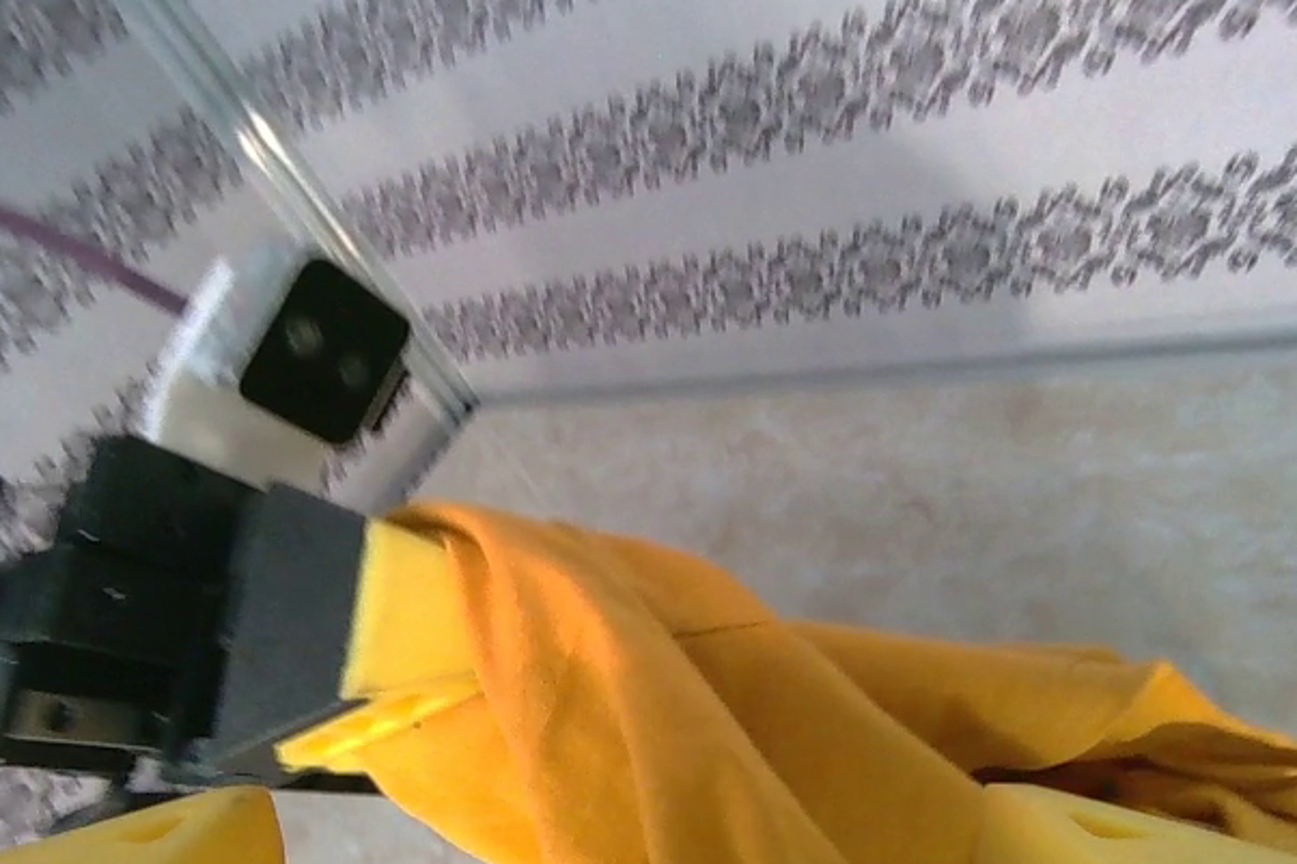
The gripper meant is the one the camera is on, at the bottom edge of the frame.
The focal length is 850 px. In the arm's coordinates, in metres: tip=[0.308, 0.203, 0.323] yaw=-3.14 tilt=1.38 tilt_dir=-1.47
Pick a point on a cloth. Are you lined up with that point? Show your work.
Cloth: at (733, 789)
Going straight down, the gripper lands: below the picture
Error right in the picture: about 0.002 m
Error up in the picture: about 0.022 m
Picture right, in the arm's axes = (cos(yaw), sin(yaw)) = (cos(-3.14), sin(-3.14)) = (-1.000, -0.002)
Picture up, in the arm's axes = (-sin(yaw), cos(yaw)) = (0.002, -1.000)
Move = error right * picture right + error up * picture up = 0.002 * (-1.000, -0.002) + 0.022 * (0.002, -1.000) = (-0.002, -0.022) m
New position = tip + move = (0.308, 0.203) + (-0.002, -0.022) = (0.306, 0.181) m
Distance to move = sqrt((-0.002)^2 + (-0.022)^2) = 0.022 m
Lined up (within 0.02 m)? 0.022 >= 0.02, so no
